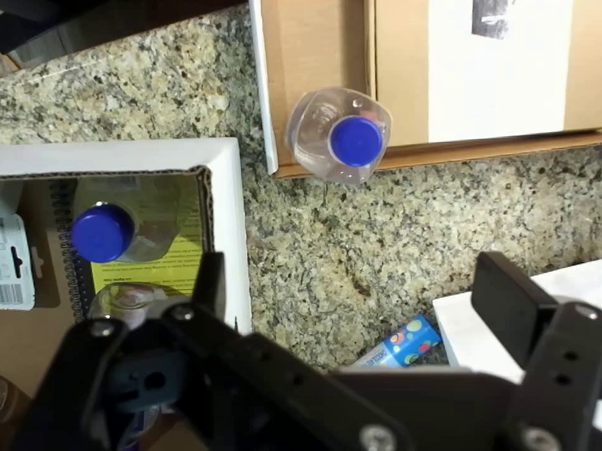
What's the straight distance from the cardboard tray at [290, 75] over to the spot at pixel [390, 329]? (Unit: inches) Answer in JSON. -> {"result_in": 11.7}
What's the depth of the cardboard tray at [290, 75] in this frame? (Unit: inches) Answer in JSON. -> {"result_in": 17.3}
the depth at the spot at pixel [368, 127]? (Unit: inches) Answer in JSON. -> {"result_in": 11.1}
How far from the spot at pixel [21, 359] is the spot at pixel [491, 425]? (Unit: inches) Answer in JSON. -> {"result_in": 21.0}
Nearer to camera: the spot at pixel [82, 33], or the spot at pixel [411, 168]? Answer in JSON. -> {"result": "spot at pixel [411, 168]"}
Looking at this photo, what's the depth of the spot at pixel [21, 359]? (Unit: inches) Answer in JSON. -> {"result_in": 19.0}
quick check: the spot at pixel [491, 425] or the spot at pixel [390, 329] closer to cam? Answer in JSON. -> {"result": "spot at pixel [491, 425]"}
